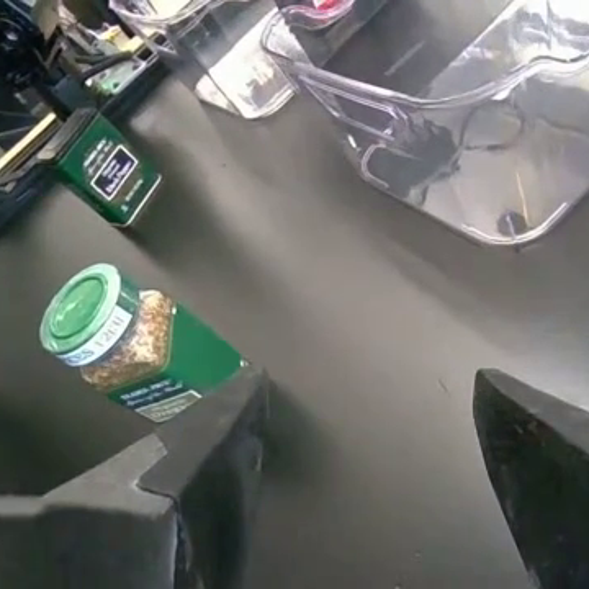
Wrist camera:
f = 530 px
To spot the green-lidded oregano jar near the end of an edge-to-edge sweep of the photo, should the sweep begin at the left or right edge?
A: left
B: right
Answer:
B
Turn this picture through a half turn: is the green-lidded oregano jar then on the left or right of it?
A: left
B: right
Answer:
B
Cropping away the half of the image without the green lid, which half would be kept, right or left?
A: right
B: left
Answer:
B
